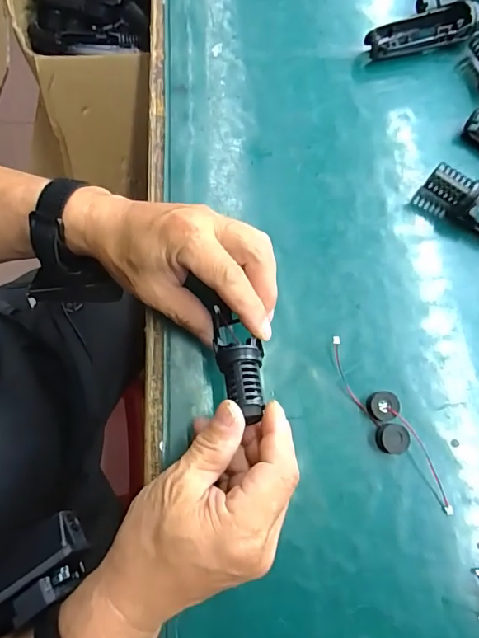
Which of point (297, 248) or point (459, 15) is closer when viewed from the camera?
point (297, 248)

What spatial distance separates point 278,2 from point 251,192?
0.677 ft

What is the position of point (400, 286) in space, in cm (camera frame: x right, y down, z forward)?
(12.5, -2.6, 38.2)

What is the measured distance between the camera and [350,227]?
391 mm

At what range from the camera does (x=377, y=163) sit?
0.409 m

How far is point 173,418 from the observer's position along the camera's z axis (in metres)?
0.340

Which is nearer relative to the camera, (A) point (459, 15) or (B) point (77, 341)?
(A) point (459, 15)

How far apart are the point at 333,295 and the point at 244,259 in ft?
0.329

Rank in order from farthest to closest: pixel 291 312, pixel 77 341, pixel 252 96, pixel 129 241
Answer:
pixel 77 341, pixel 252 96, pixel 291 312, pixel 129 241

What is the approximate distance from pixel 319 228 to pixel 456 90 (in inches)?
7.53

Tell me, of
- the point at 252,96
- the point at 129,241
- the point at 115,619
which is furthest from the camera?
the point at 252,96

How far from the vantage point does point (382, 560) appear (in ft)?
1.076

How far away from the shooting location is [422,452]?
347 millimetres

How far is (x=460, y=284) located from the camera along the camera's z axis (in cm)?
38.8

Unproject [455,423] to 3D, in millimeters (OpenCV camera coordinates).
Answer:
(155, 75, 357)

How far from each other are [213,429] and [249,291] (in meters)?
0.089

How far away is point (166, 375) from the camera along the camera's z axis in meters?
0.345

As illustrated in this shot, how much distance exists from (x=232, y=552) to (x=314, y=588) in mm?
114

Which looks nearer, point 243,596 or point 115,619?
point 115,619

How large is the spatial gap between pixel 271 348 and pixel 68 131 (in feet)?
1.547

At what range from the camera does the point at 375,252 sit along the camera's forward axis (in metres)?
0.386

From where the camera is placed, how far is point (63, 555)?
268mm

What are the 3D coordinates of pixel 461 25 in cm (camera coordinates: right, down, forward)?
(19.4, -25.9, 43.3)
